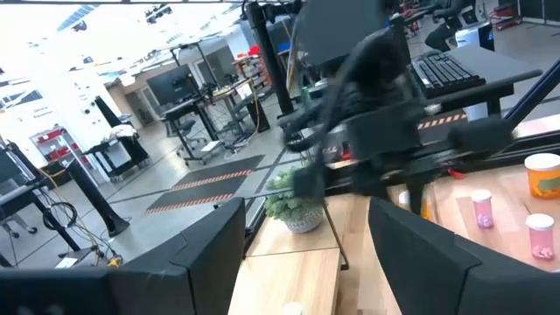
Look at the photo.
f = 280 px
Question: Distance, point <163, 207> to point <101, 264>? Measure in m.
Answer: 0.9

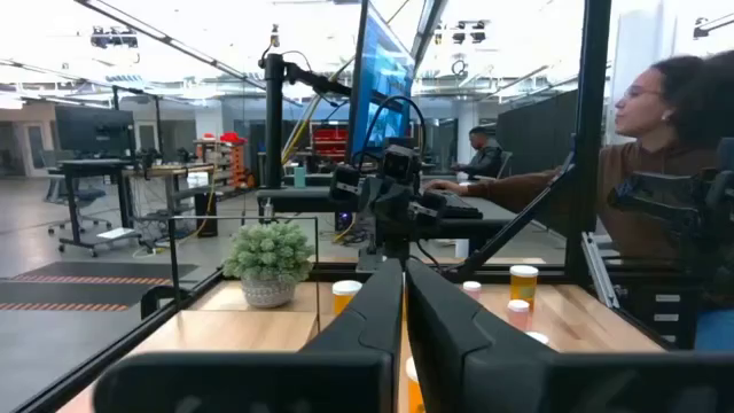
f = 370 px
Question: Distance, point <118, 176> to point <162, 244>? Measure in m.
Answer: 1.0

